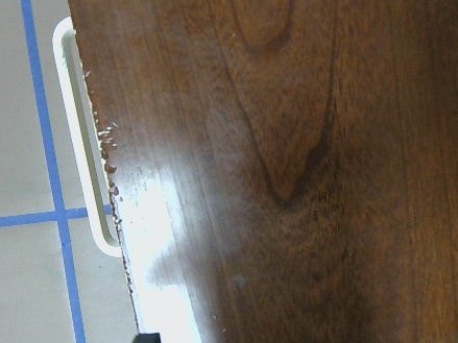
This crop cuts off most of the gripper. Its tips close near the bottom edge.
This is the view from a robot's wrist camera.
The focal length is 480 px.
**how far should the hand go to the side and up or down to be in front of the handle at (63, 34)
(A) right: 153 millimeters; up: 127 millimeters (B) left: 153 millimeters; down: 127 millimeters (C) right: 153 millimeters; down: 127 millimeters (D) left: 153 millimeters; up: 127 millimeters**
D

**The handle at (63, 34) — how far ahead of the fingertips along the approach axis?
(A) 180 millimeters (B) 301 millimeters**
A

